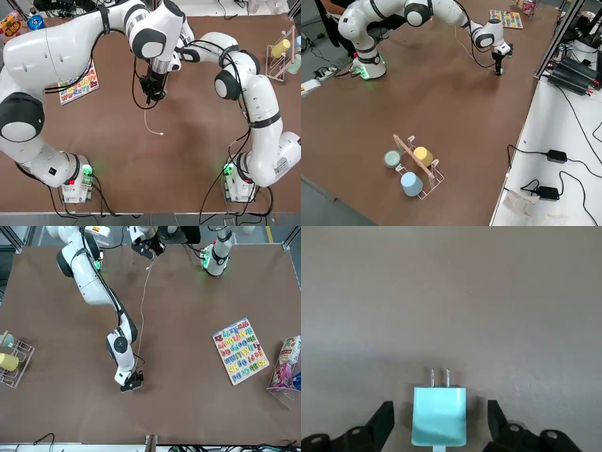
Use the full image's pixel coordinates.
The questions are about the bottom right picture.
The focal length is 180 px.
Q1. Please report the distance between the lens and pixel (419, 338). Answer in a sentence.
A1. It's roughly 0.177 m from the lens.

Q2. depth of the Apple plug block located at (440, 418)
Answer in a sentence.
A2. It's 0.140 m away.

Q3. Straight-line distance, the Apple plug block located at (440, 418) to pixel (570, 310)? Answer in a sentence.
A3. My estimate is 0.161 m.

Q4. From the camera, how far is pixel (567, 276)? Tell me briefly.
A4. Looks like 0.187 m.

